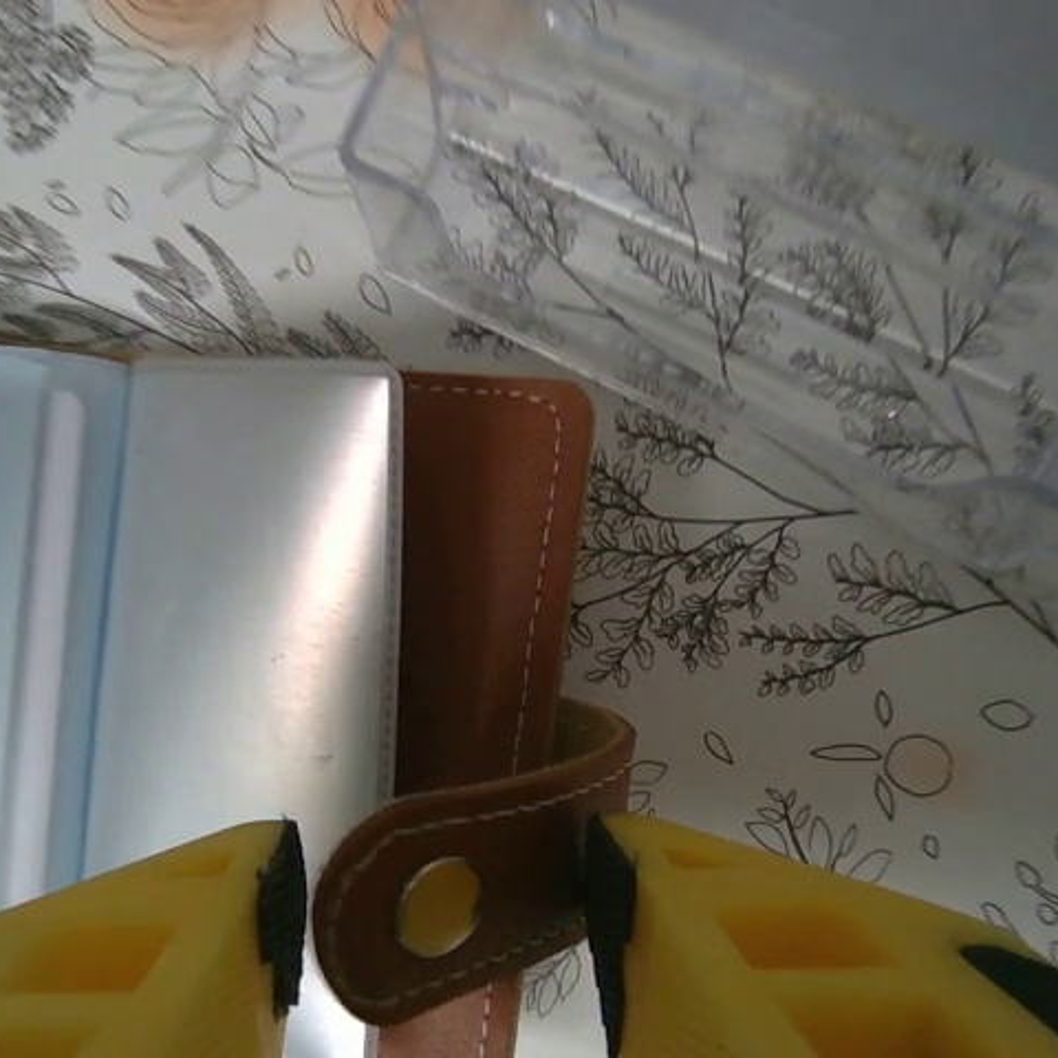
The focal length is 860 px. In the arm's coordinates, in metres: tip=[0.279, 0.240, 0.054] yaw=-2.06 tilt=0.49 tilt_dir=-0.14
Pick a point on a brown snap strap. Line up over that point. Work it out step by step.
Brown snap strap: at (486, 871)
Where the gripper would land: (447, 856)
Gap right in the picture ≈ 0.005 m
Gap up in the picture ≈ 0.001 m
Picture right, in the arm's axes = (cos(yaw), sin(yaw)) = (cos(-2.06), sin(-2.06)) = (-0.470, -0.883)
Picture up, in the arm's axes = (-sin(yaw), cos(yaw)) = (0.883, -0.470)
Move = gap right × picture right + gap up × picture up = 0.005 × (-0.470, -0.883) + 0.001 × (0.883, -0.470) = (-0.001, -0.005) m
Target = tip + move = (0.279, 0.240) + (-0.001, -0.005) = (0.278, 0.235) m
Length of the move = √((-0.001)² + (-0.005)²) = 0.005 m
Lined up to begin with (within 0.02 m)? 0.005 < 0.02, so yes
